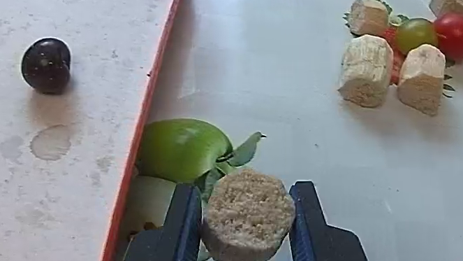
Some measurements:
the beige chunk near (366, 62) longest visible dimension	4.0cm
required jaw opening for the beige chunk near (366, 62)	2.7cm
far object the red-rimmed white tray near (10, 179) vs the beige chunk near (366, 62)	the beige chunk
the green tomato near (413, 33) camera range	25.3cm
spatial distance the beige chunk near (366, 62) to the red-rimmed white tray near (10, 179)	18.9cm
